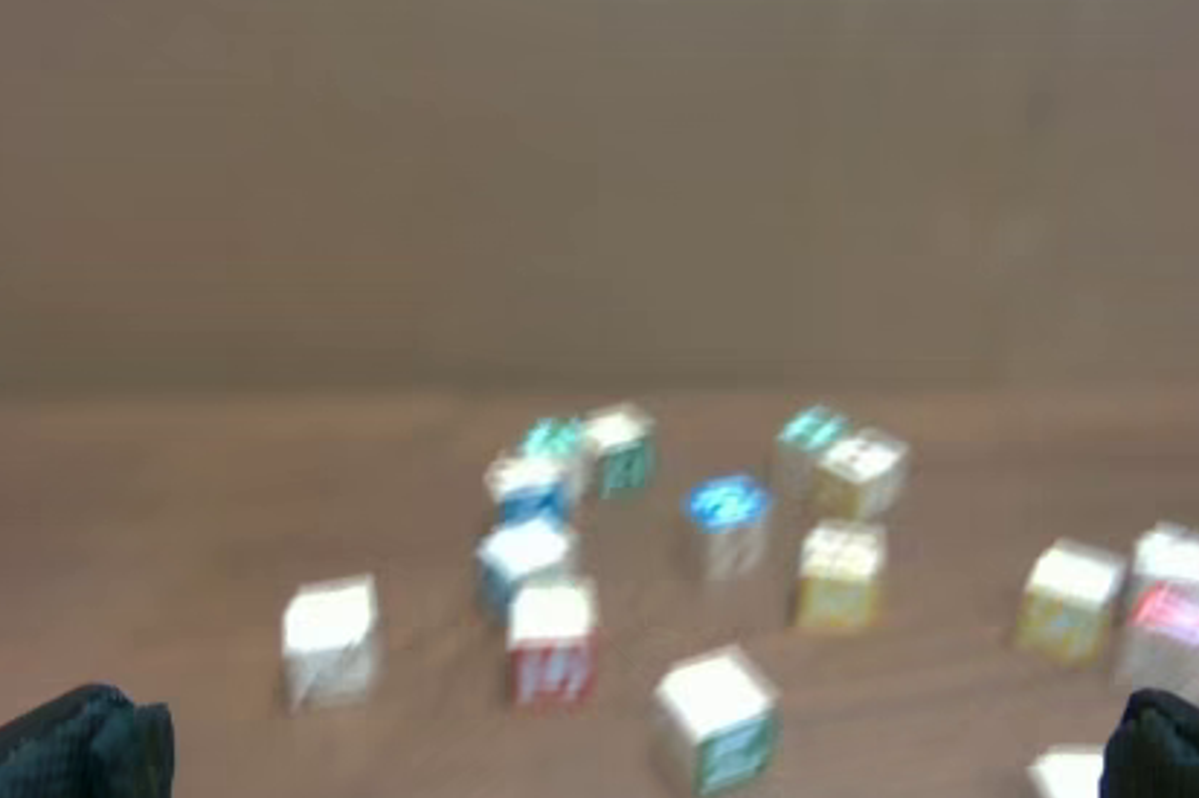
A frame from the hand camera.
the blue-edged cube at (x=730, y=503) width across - 1.3 in
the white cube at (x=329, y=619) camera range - 14.5 in
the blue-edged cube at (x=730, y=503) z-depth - 17.4 in
